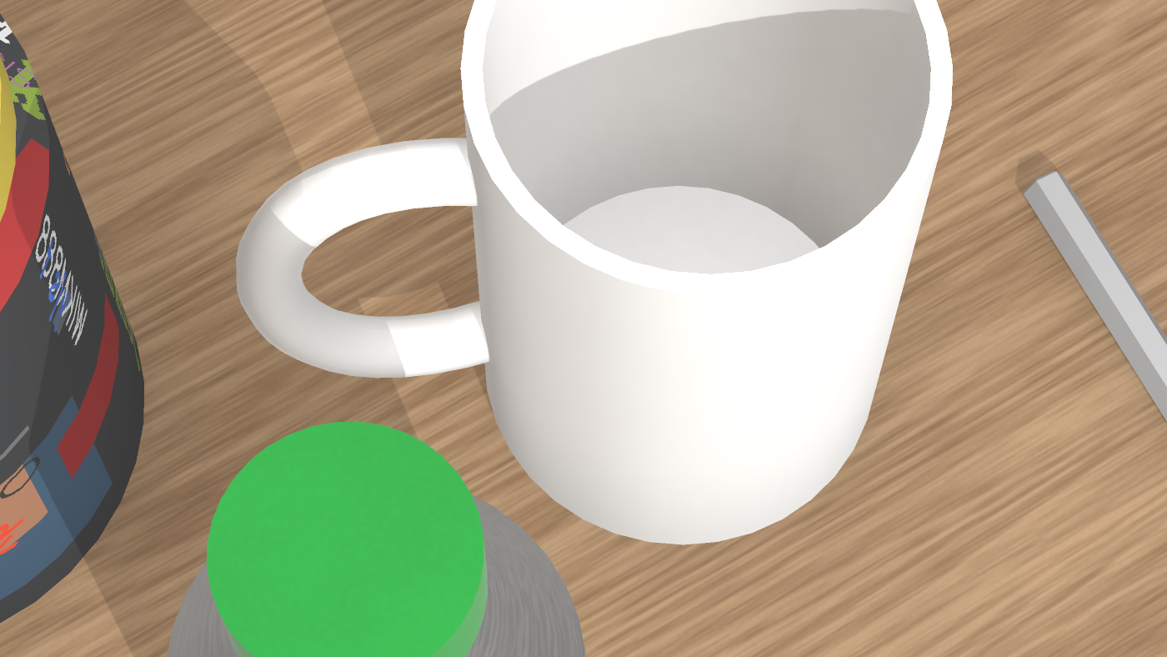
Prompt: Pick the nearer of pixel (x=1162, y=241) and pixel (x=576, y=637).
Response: pixel (x=576, y=637)

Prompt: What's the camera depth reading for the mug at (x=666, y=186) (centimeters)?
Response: 50.0

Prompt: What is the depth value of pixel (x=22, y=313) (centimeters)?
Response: 39.6

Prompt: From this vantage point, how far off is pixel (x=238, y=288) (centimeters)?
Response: 42.9

